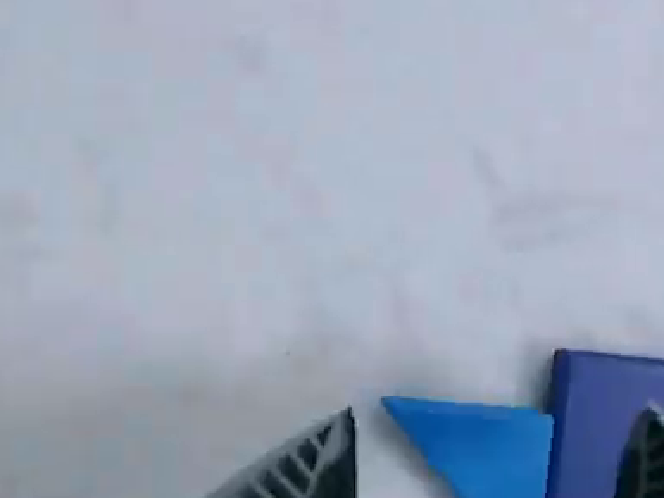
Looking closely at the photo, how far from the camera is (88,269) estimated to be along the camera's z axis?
0.159m

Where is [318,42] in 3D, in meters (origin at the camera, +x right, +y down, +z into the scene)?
(-0.003, -0.041, 0.158)

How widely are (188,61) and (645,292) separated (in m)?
0.103

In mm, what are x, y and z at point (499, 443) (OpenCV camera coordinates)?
(32, 37, 148)

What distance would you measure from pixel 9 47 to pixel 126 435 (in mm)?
79

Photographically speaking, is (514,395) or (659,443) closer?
(659,443)

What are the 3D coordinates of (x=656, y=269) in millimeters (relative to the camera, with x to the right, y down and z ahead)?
(67, 4, 159)

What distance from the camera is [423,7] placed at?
15.8cm

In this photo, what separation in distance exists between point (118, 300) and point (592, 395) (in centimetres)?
9.5

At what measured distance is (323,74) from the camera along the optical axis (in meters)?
0.158

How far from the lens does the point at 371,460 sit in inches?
6.25

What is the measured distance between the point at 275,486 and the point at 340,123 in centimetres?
7.7

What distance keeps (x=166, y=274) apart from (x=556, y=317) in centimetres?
8.0

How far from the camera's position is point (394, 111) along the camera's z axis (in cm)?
15.9

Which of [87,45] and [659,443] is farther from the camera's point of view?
[87,45]

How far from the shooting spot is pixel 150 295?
0.159 m

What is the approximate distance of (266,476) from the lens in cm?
11.1

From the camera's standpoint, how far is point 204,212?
0.520 feet

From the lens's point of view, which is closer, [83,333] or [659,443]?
[659,443]

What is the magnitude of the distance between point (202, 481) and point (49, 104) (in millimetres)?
80

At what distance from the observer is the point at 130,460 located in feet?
0.525
